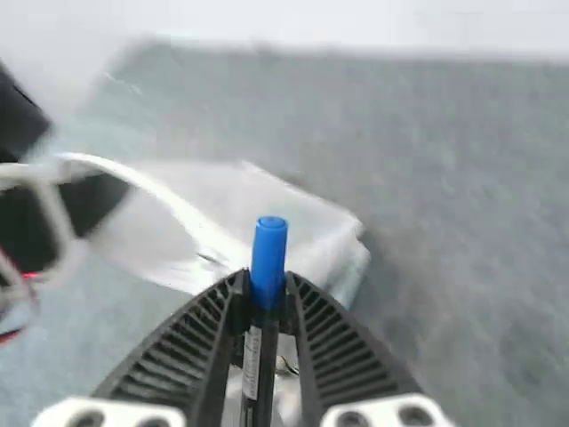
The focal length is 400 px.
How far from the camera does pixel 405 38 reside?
469 millimetres

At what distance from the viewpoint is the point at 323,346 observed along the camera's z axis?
3.76 inches

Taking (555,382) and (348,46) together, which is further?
(348,46)

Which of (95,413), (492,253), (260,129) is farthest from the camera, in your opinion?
(260,129)

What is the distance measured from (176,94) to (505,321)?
518 millimetres

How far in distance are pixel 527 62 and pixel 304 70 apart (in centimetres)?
25.8

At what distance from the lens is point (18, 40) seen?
81.4 centimetres

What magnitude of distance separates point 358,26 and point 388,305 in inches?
13.55

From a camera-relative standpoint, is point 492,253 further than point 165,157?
No

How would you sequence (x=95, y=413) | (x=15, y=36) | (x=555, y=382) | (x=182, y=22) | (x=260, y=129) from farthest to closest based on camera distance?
1. (x=15, y=36)
2. (x=182, y=22)
3. (x=260, y=129)
4. (x=555, y=382)
5. (x=95, y=413)

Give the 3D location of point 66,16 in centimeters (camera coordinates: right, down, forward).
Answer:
(-39.6, -34.3, 69.7)

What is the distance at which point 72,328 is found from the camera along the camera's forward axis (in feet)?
1.27

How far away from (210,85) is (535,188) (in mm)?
439

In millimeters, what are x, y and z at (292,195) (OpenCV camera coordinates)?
(-1, -19, 402)

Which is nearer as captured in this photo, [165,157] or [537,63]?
[537,63]

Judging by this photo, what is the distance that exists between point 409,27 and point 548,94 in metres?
0.16

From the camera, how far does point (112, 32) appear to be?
2.238ft

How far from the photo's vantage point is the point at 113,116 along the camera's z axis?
2.018 feet

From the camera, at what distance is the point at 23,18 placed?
742mm

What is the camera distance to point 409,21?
1.472 ft

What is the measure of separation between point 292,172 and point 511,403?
27.7 centimetres

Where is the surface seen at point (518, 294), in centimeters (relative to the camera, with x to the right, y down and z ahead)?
(15.6, 5.5, 27.9)

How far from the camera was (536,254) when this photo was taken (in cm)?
29.2
